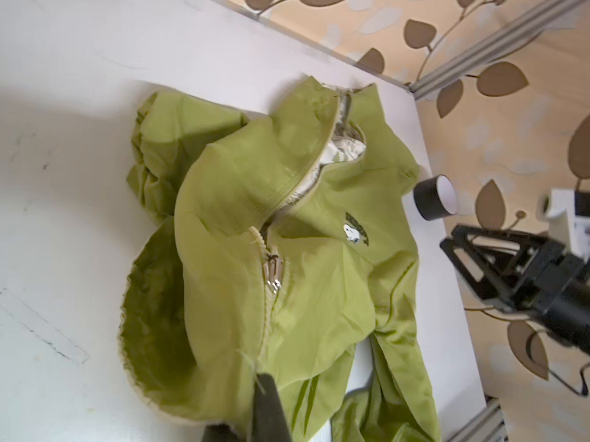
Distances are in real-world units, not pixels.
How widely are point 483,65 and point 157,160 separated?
812mm

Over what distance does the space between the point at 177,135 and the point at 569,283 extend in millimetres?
434

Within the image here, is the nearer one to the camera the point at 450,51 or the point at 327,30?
the point at 327,30

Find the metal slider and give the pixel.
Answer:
(272, 271)

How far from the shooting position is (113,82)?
12.17 inches

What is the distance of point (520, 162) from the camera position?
2.411ft

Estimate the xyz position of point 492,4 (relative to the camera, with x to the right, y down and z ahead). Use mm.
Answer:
(378, -397, 655)

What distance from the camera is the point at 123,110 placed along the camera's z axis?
0.31 metres

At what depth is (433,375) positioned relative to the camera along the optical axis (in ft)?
1.96

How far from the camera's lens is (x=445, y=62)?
798 millimetres

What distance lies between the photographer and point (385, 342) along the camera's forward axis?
45.3 cm

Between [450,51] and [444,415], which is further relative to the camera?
[450,51]

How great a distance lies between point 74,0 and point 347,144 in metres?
0.39

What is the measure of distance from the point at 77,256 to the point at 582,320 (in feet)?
1.62

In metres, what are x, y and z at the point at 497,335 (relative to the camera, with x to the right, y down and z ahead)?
(0.451, 0.246, 0.755)

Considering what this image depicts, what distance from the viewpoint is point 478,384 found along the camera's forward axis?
2.313 feet

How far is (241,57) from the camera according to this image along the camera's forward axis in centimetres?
45.2
